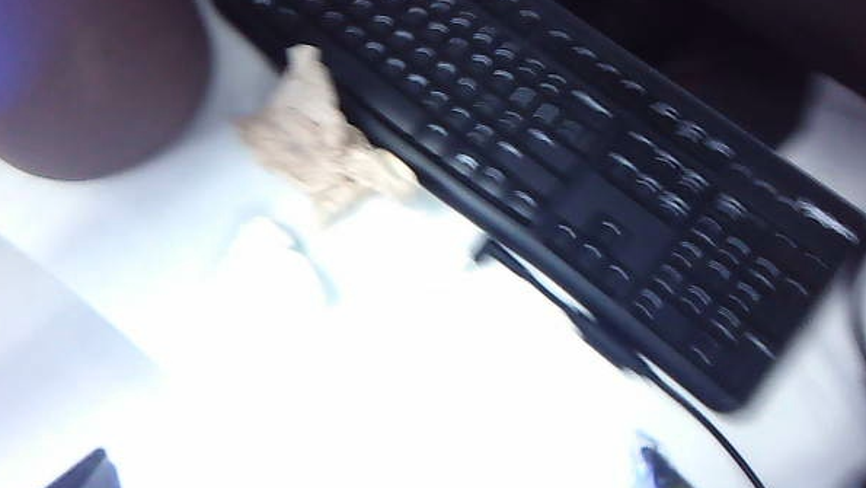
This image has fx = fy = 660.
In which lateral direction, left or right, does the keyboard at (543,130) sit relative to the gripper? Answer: Going by the photo, right.
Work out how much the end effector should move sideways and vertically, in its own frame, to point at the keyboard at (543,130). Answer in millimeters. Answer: In the gripper frame, pointing the fingers straight at the keyboard at (543,130) calls for a shift of 73 mm to the right and 105 mm down.
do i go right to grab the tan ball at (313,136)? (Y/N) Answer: N
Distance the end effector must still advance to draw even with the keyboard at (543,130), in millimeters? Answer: 330 mm ahead.
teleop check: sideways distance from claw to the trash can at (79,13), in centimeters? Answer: 16.0 cm to the left, roughly.
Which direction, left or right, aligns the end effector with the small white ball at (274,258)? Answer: Left!
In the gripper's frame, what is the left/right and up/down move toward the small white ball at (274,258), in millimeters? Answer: The gripper should go 99 mm to the left and 171 mm down.
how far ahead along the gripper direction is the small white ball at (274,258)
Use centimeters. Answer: That'd be 27.5 cm.
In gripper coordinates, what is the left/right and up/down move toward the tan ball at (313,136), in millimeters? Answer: The sideways and vertical offset from the gripper's axis to the tan ball at (313,136) is 80 mm to the left and 115 mm down.
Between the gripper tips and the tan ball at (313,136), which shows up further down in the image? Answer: The gripper tips are further down in the image.
